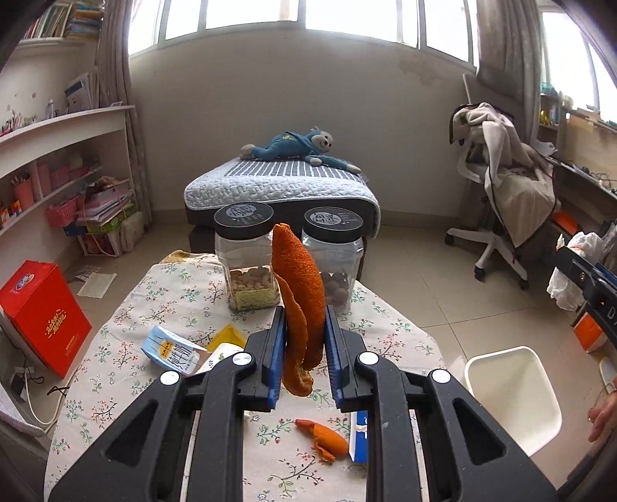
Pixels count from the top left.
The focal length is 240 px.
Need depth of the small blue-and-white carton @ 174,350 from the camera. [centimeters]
27.8 cm
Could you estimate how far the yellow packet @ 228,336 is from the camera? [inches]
13.0 in
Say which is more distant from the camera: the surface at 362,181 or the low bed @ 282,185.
the surface at 362,181
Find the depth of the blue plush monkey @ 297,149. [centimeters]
85.0 cm
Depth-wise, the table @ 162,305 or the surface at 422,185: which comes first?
the table @ 162,305
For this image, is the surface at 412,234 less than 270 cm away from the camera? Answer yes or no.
yes
